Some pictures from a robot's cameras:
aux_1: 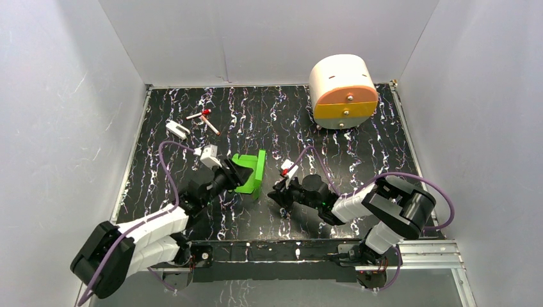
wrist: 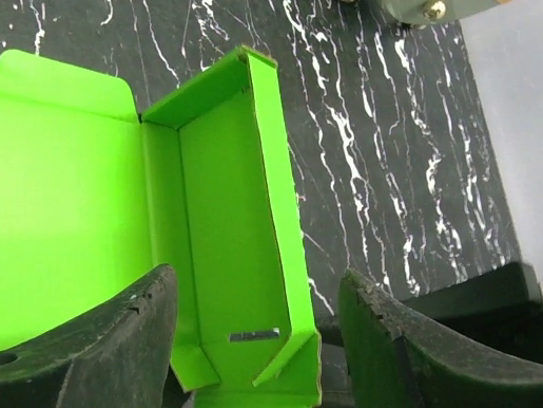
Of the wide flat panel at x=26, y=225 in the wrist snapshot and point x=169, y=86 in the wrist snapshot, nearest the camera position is the wide flat panel at x=26, y=225 in the wrist snapshot.
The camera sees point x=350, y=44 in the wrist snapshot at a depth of 44.5 cm.
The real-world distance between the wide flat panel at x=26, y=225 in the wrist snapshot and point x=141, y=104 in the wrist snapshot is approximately 9.4 cm.
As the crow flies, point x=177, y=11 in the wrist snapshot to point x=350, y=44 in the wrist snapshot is 20.7 cm.
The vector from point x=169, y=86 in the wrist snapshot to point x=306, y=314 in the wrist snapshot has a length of 15.9 cm.
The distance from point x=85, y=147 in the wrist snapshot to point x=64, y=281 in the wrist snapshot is 6.6 cm.
